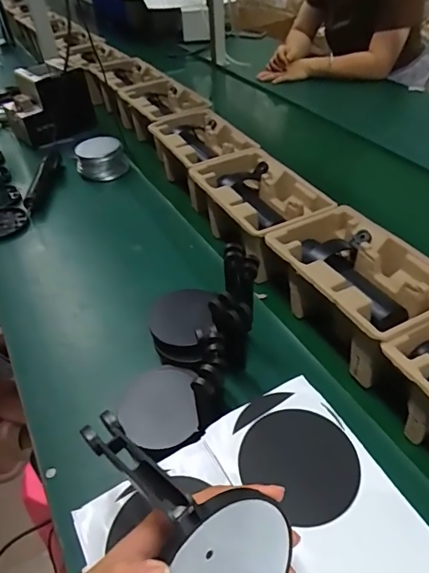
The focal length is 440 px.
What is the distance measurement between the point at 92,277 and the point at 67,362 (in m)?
0.177

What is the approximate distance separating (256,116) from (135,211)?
1.047 metres

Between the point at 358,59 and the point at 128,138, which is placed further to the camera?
the point at 358,59

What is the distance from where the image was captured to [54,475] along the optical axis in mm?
475

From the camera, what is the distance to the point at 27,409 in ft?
1.738

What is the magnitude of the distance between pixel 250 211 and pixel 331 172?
928 millimetres

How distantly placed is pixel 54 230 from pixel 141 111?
33.3 centimetres

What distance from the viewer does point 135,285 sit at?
681 millimetres

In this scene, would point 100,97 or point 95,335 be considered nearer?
point 95,335

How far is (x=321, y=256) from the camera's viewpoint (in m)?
0.560

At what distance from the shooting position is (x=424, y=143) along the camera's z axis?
1260 mm

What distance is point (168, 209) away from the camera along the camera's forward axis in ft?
2.730

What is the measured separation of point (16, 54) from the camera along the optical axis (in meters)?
1.667

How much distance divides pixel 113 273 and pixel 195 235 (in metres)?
0.154

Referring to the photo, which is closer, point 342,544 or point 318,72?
point 342,544

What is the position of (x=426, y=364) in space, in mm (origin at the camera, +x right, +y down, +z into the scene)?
(209, 76, 430)

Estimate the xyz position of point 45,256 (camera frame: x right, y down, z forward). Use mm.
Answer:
(-296, -53, 762)

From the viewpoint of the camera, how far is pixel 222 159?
0.759 meters

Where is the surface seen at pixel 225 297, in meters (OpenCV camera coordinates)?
(0.012, 0.012, 0.470)

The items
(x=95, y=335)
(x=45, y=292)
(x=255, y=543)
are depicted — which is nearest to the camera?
(x=255, y=543)

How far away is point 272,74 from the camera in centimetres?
129.3

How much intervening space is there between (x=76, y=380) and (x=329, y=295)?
1.090 ft

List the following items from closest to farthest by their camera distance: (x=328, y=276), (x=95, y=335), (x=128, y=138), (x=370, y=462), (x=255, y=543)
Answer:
1. (x=255, y=543)
2. (x=370, y=462)
3. (x=328, y=276)
4. (x=95, y=335)
5. (x=128, y=138)
